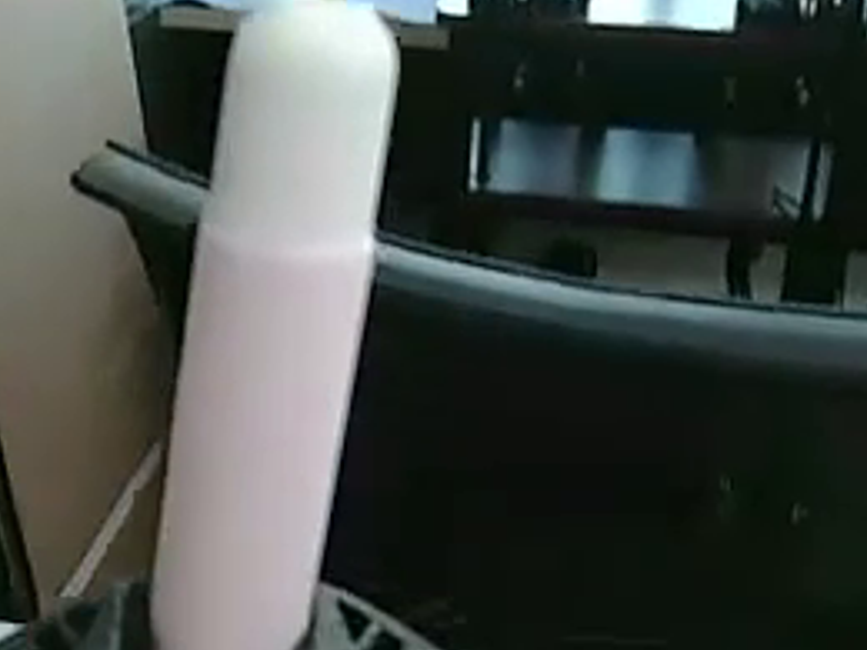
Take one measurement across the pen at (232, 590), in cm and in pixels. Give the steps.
True span: about 1.4 cm
Edges: (150, 581), (312, 600)
Span in pixels = sqrt((312 - 150)^2 + (600 - 581)^2) = 163 px
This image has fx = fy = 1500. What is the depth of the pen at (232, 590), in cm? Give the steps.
Depth = focal length * true span / span in pixels = 1500 * 1.4 / 163 = 12.9 cm
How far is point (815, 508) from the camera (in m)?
0.715
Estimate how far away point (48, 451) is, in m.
1.485
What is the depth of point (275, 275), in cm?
11.9
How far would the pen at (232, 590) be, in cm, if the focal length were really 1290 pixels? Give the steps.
Depth = focal length * true span / span in pixels = 1290 * 1.4 / 163 = 11.1 cm
